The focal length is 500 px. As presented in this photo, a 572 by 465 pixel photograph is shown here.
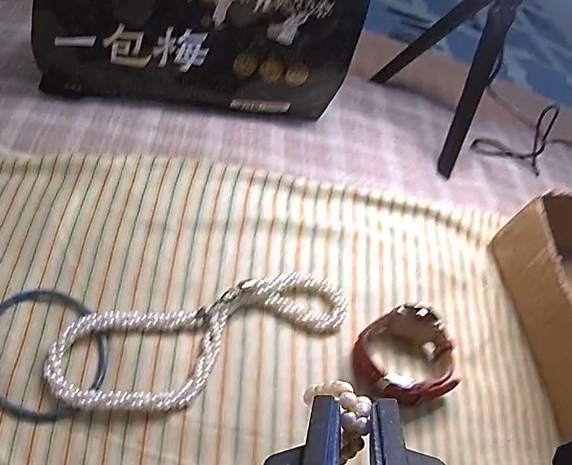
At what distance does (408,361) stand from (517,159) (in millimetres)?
293

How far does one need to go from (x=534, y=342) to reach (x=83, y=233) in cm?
30.3

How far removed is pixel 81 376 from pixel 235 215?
0.14 metres

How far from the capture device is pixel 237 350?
26.6 cm

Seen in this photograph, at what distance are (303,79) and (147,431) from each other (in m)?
0.27

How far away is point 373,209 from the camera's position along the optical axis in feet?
1.18

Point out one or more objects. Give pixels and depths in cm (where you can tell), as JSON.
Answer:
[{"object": "twisted pearl necklace", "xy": [187, 342]}, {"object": "blue bangle", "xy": [12, 354]}, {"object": "dark printed bag", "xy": [195, 24], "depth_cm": 32.9}, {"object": "tripod", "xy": [493, 31], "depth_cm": 36.5}]

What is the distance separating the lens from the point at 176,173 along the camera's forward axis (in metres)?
0.33

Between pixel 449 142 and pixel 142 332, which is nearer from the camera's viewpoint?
pixel 142 332

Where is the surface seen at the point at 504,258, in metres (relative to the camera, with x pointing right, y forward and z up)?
(0.163, 0.350, -0.017)

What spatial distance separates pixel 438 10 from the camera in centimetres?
72.5

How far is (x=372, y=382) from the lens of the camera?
27.0 centimetres

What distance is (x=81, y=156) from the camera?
306mm

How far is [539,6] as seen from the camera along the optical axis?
103.7 cm

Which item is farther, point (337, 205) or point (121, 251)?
point (337, 205)

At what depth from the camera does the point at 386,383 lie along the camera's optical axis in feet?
0.85

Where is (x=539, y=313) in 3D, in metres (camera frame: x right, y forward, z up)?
(0.171, 0.305, -0.052)

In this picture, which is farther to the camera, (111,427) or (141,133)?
(141,133)
